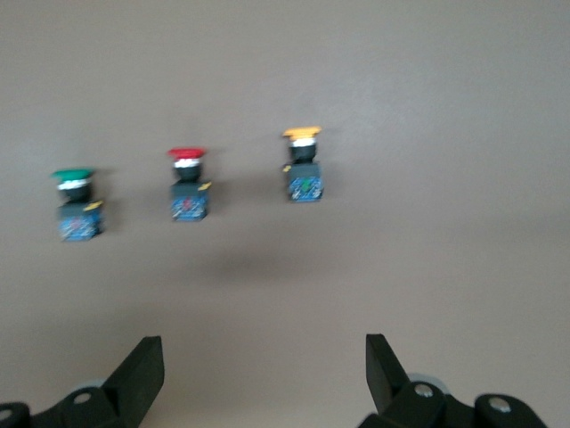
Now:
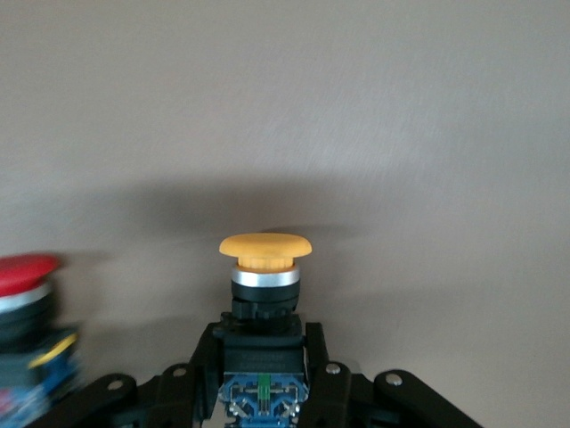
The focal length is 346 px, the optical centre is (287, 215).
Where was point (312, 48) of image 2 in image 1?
[319, 57]
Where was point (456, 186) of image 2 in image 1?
[380, 121]
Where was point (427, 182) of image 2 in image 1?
[367, 119]
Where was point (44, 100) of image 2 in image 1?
[200, 76]
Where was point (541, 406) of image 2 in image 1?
[416, 225]
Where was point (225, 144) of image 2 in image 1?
[279, 99]
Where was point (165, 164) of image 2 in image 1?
[252, 107]
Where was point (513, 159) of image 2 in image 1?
[406, 110]
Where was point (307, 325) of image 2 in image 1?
on the gripper
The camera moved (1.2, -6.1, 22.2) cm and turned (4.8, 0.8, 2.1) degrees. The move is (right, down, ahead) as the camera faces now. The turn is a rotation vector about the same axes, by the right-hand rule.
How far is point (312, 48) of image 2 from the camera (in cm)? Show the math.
Same point in image 1: (319, 57)
Lens distortion: small
Corrected for the turn = (319, 57) rotated by (-4.8, -0.8, -2.1) degrees = (308, 90)
Parallax in y = 90 - 48 = 42 px
Pixels from centre = 90 - 215 = -125 px
Depth = (focal length · move down - pixels from centre · move ahead) / parallax = (346 · (-6.1) - (-125) · 22.2) / 42 = (-2110.6 - (-2775)) / 42 = 664.4 / 42 = 15.8 cm
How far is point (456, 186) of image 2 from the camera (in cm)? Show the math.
Same point in image 1: (380, 121)
Lens distortion: small
Corrected for the turn = (380, 121) rotated by (-4.8, -0.8, -2.1) degrees = (370, 149)
Parallax in x = 370 - 456 = -86 px
Pixels from centre = 370 - 287 = 83 px
Depth = (focal length · move right - pixels from centre · move ahead) / parallax = (346 · 1.2 - 83 · 22.2) / (-86) = (415.2 - 1842.6) / (-86) = -1427.4 / (-86) = 16.6 cm
